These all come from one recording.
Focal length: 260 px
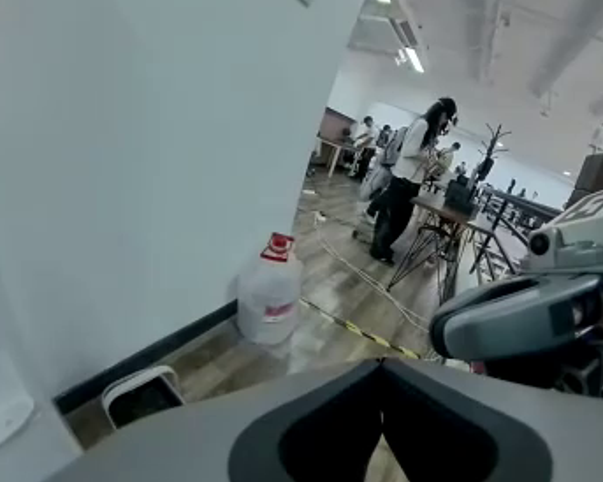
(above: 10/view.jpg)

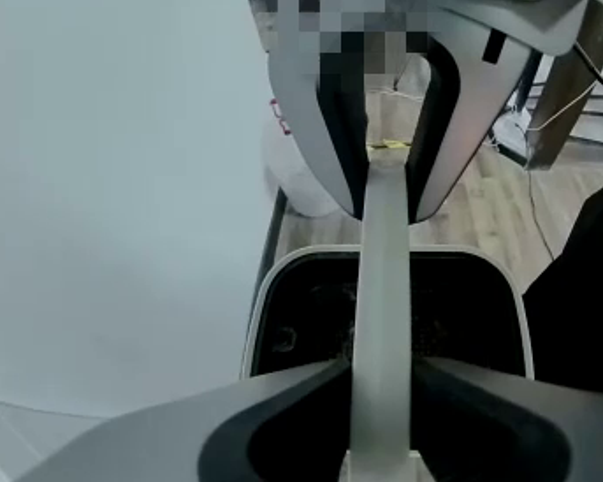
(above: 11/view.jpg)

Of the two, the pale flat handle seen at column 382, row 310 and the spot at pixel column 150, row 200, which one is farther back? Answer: the spot at pixel column 150, row 200
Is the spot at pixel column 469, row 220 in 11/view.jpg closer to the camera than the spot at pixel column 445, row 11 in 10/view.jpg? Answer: yes
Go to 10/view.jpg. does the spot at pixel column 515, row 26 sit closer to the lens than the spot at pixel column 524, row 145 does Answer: yes
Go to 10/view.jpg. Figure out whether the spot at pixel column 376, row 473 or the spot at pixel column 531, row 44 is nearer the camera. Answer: the spot at pixel column 376, row 473
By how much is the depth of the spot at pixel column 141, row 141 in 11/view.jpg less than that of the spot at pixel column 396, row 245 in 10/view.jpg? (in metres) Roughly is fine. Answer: 2.4m
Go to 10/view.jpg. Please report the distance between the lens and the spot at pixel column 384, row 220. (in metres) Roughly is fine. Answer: about 2.7m
